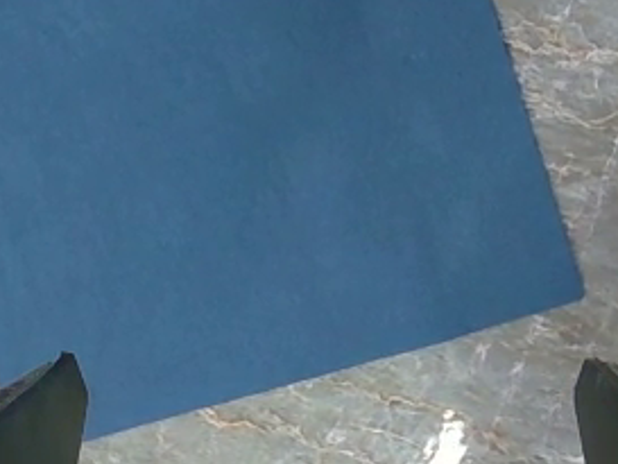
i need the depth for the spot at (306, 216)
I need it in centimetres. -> 27.8
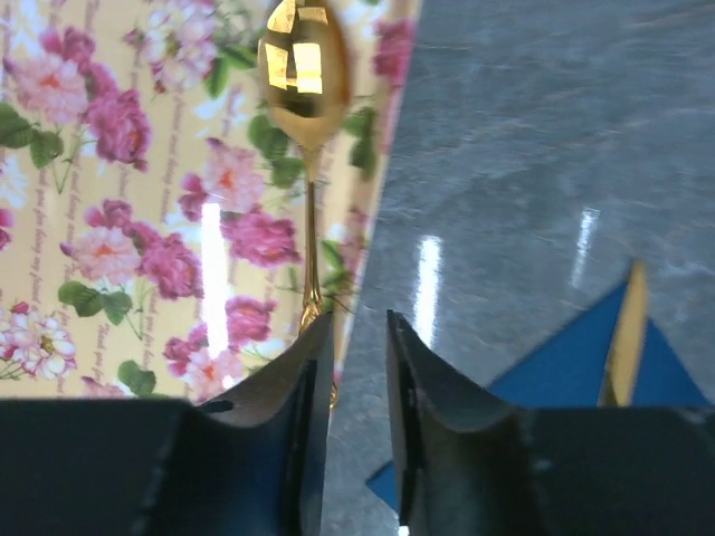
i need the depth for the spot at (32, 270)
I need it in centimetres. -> 22.2
